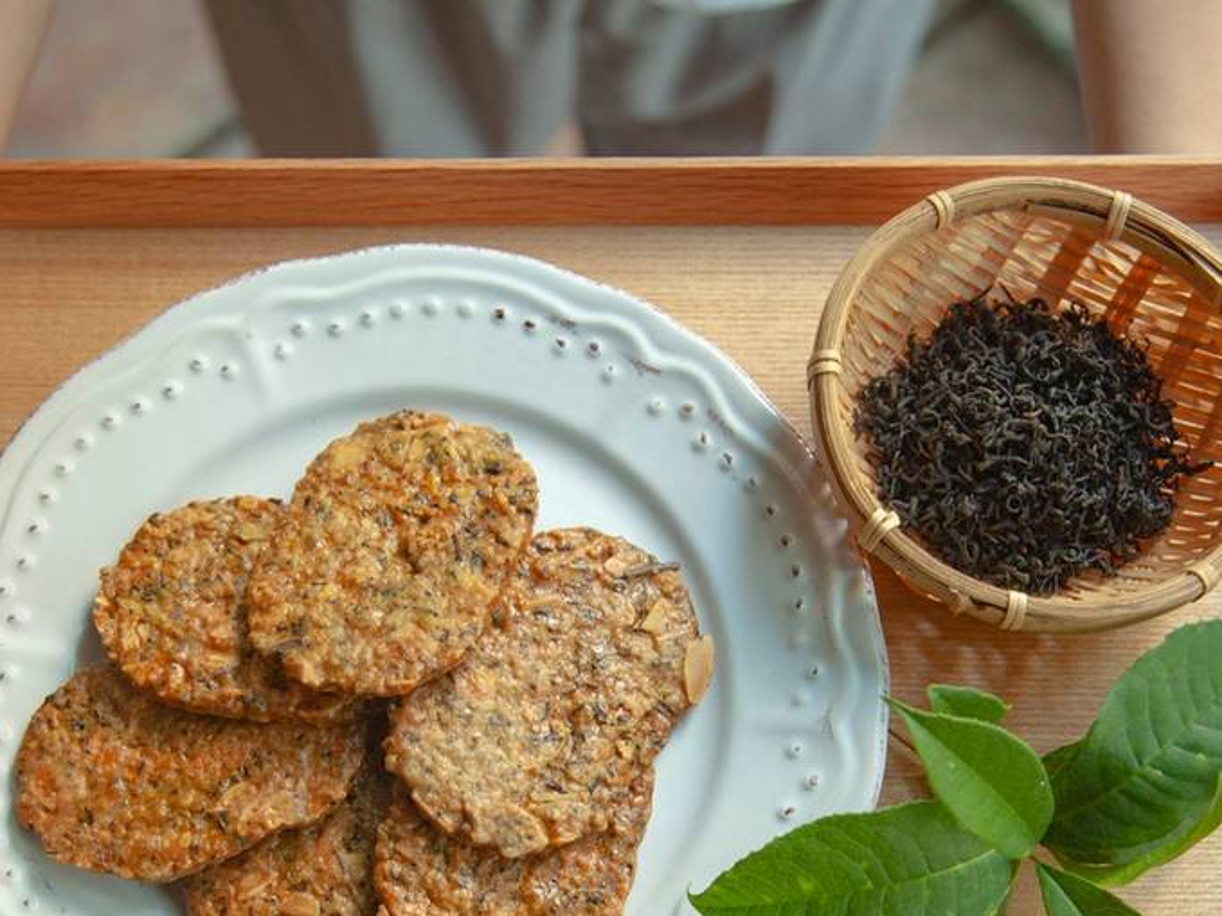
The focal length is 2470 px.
<question>I want to know how far the cookie near column 170, row 778 is from the green leafy sprig near column 999, row 823. Measure in cm. No need to be exact.</question>
<answer>20 cm</answer>
<question>What gripper opening do I need for the tea leaf pile? Measure in cm. No need to be exact.</question>
<answer>8 cm</answer>
<question>wondering how long the cookie near column 170, row 778 is
Measure in cm. No need to be exact.</question>
<answer>8 cm</answer>
<question>What depth would a depth sensor at the camera report for the cookie near column 170, row 778? Measure in cm. No need to be exact.</question>
<answer>59 cm</answer>
